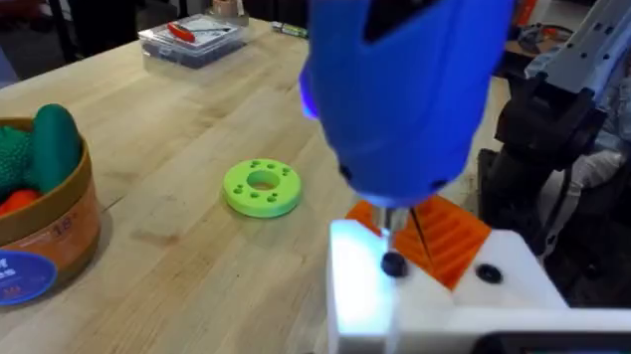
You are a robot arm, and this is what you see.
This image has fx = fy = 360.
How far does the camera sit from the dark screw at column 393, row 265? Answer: 10.4 cm.
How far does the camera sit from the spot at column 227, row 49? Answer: 74.7 cm.
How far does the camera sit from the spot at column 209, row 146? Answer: 48.6 cm.
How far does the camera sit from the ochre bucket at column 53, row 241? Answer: 26.3 cm.
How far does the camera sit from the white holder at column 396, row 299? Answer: 9.6 cm.
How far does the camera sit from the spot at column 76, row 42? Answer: 233.9 cm.
